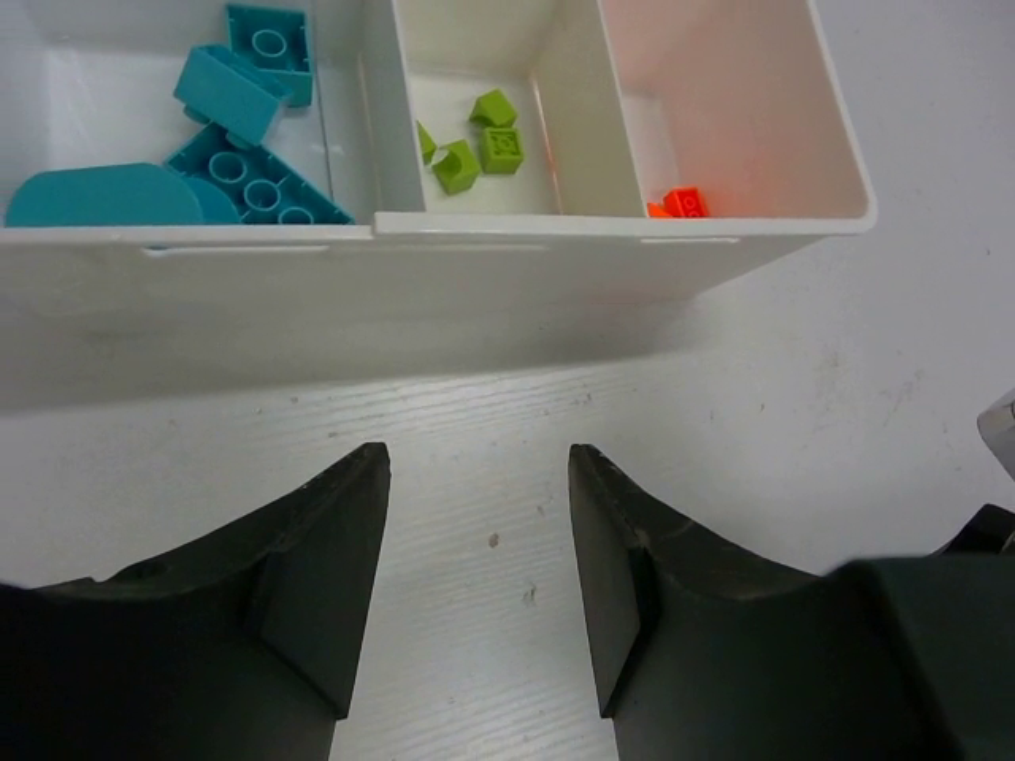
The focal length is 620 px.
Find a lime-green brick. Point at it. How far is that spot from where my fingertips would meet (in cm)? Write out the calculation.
Where the fingertips would meet: pixel (487, 457), depth ≈ 14.9 cm
Lime-green brick: pixel (455, 170), depth ≈ 27.2 cm
Forward = object depth - fingertip depth = 27.2 - 14.9 = 12.3 cm
Right of the fingertips ≈ -1.9 cm
Down from the fingertips ≈ -11.2 cm
Straight-line distance = √(forward² + right² + down²) = √(12.3² + (-1.9)² + (-11.2)²) = 16.7 cm
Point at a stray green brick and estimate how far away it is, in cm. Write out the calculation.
Location: (501, 154)
Edges: (501, 129), (501, 173)
Span in the image = 173 - 129 = 44 px
Real span ≈ 2.0 cm
Depth = focal length · real span / span in the image = 620 · 2.0 / 44 = 28.2 cm
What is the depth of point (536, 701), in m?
0.248
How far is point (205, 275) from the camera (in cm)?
18.1
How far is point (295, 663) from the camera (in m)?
0.085
